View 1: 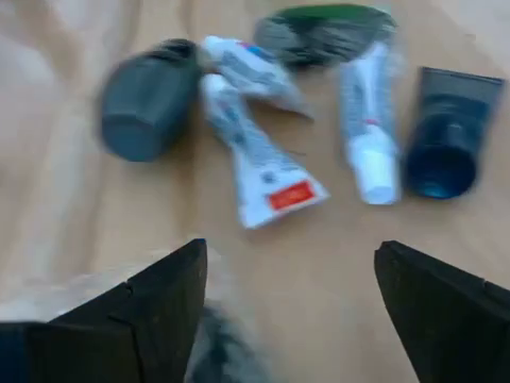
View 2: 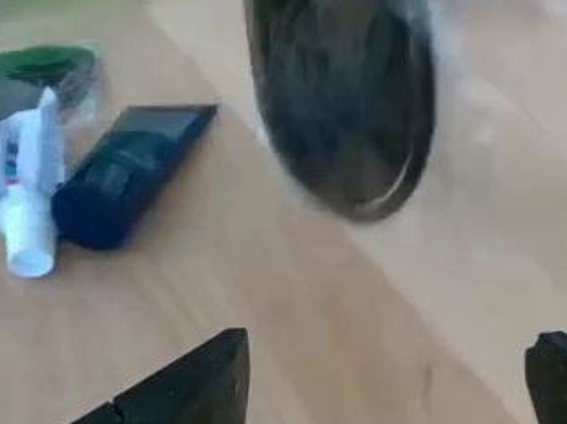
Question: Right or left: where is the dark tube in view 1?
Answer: Right

